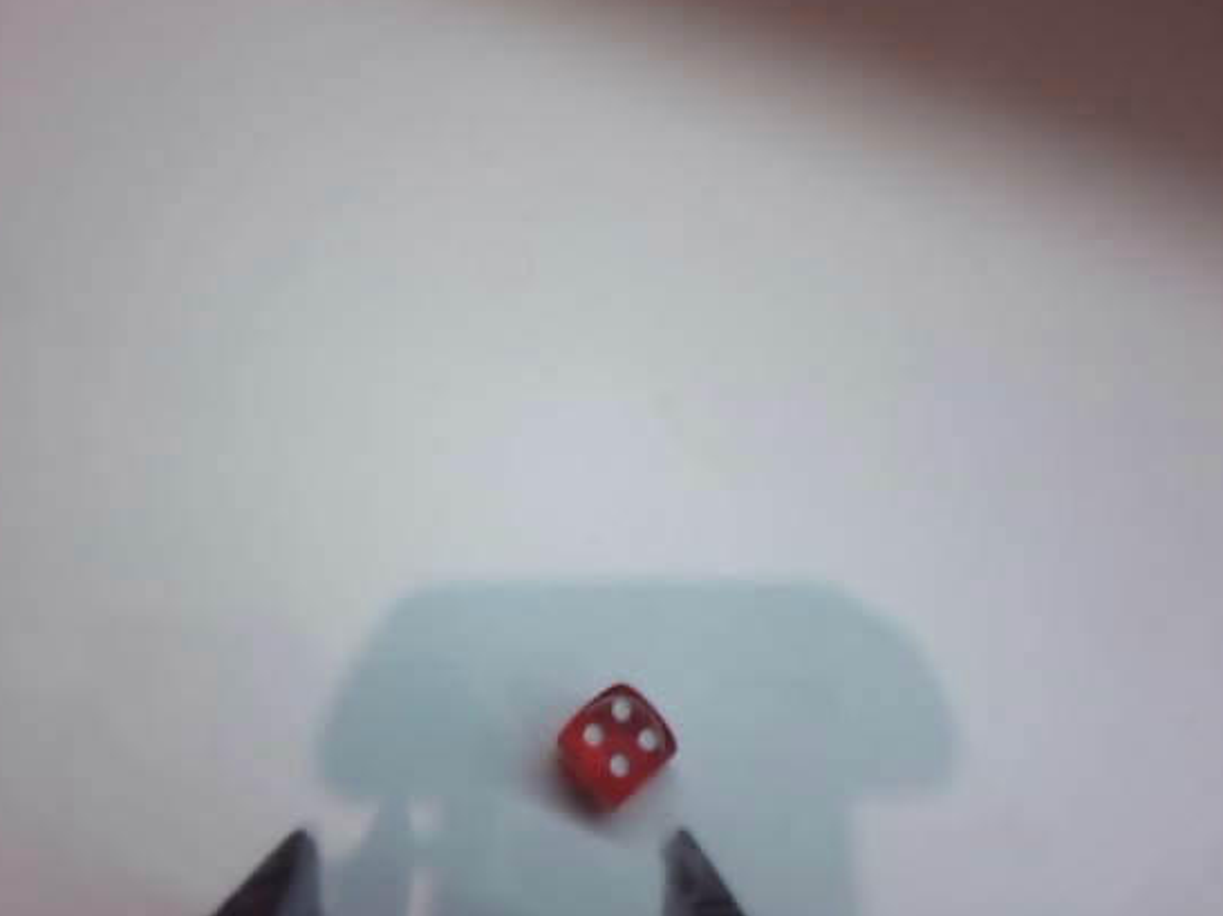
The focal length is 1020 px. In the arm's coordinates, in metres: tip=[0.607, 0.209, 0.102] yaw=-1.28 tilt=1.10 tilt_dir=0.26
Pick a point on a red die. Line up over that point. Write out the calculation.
Red die: at (617, 740)
Going straight down, the gripper lands at: (503, 895)
Offset right in the image ~ 0.013 m
Offset up in the image ~ 0.017 m
Image right, in the arm's axes = (cos(yaw), sin(yaw)) = (cos(-1.28), sin(-1.28)) = (0.287, -0.958)
Image up, in the arm's axes = (-sin(yaw), cos(yaw)) = (0.958, 0.287)
Move = offset right * image right + offset up * image up = 0.013 * (0.287, -0.958) + 0.017 * (0.958, 0.287) = (0.020, -0.008) m
Goal = tip + move = (0.607, 0.209) + (0.020, -0.008) = (0.627, 0.201) m
Length of the move = sqrt(0.020**2 + (-0.008)**2) = 0.022 m
Already lined up (within 0.02 m)? 0.022 >= 0.02, so no
